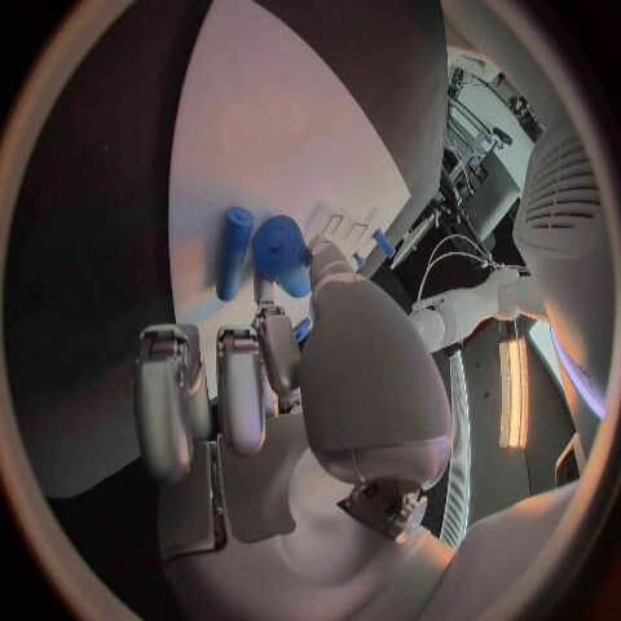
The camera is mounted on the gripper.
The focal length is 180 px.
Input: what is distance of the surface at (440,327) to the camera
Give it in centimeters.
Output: about 33.1 cm
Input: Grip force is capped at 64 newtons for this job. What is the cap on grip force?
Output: Grip force is capped at 64 newtons.
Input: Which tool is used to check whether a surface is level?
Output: A spirit level
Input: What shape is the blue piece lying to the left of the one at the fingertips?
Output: A cylinder
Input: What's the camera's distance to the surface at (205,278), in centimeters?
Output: about 10.1 cm
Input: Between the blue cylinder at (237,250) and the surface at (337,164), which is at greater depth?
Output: the surface at (337,164)
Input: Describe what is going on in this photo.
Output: A grey robotic hand is reaching over a pale tabletop and seems to be holding a blue object between its thumb and a finger. Other blue pieces lie on the table nearby. Part of a light-coloured robot body and a cluttered room can be seen on the right.
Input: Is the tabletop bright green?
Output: No, it is pale.
